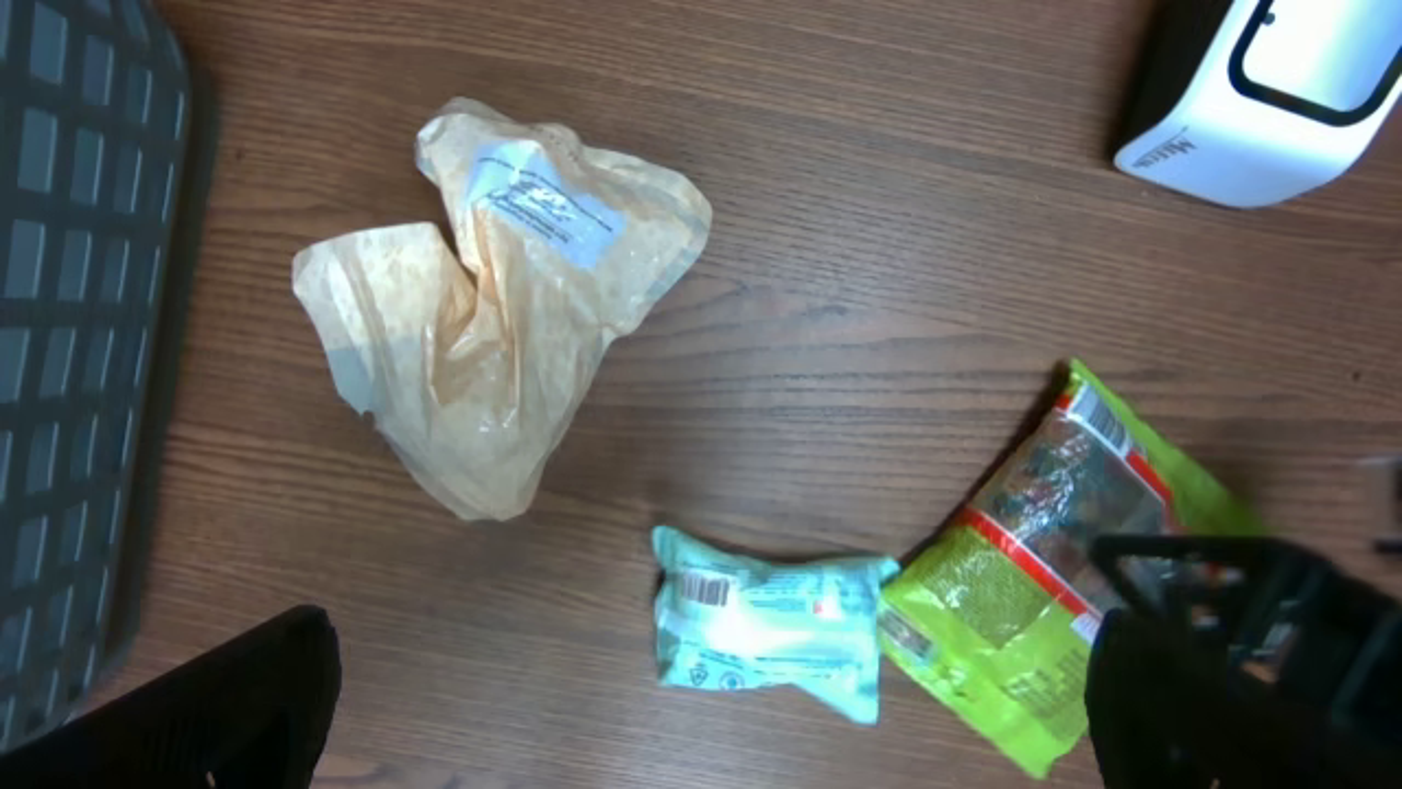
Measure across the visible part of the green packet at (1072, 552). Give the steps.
Actual size: about 18.1 cm
Edges: (943, 701), (1168, 444)
Size in the image = sqrt((1168 - 943)^2 + (701 - 444)^2) = 342 px
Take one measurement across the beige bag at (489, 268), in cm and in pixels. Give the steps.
Actual size: about 15.9 cm
Edges: (380, 429), (577, 139)
Size in the image = sqrt((577 - 380)^2 + (429 - 139)^2) = 351 px
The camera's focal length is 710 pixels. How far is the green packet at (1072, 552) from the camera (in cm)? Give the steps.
Depth = focal length * actual size / size in the image = 710 * 18.1 / 342 = 37.6 cm
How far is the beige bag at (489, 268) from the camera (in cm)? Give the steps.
Depth = focal length * actual size / size in the image = 710 * 15.9 / 351 = 32.2 cm
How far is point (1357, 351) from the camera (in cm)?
39.5
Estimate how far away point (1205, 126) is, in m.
0.320
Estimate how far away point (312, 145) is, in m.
0.353
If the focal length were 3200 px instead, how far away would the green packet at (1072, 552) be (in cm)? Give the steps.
Depth = focal length * actual size / size in the image = 3200 * 18.1 / 342 = 169.4 cm
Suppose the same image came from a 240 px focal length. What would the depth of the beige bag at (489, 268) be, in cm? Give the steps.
Depth = focal length * actual size / size in the image = 240 * 15.9 / 351 = 10.9 cm
